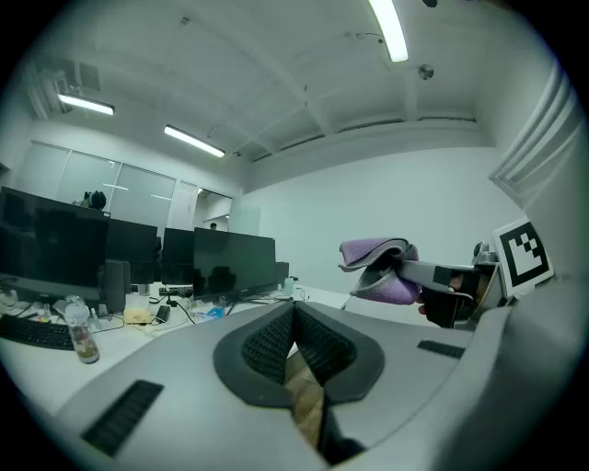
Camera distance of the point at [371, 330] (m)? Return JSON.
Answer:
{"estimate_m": 0.06}
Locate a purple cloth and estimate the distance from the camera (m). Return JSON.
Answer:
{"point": [379, 253], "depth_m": 0.18}
